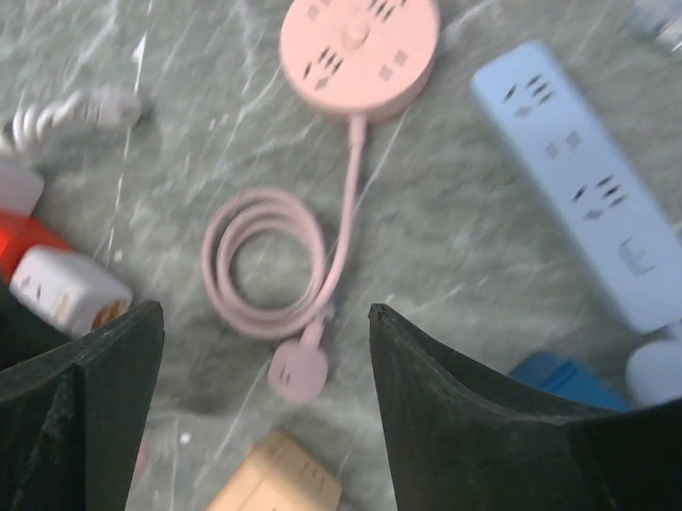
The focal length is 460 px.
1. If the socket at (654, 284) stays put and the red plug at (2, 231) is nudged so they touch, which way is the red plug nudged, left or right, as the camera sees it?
Right
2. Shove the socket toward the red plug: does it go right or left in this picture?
Left
